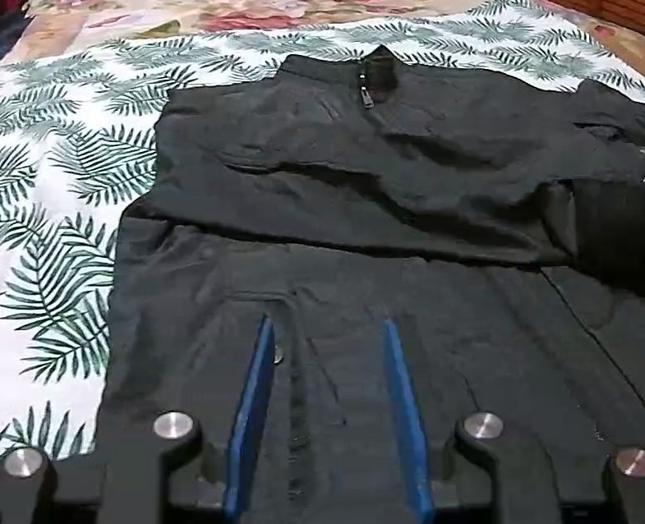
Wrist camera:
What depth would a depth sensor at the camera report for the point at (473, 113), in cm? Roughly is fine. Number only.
56
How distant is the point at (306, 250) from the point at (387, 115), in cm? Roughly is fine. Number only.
27
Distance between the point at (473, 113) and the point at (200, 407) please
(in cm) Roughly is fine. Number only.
55
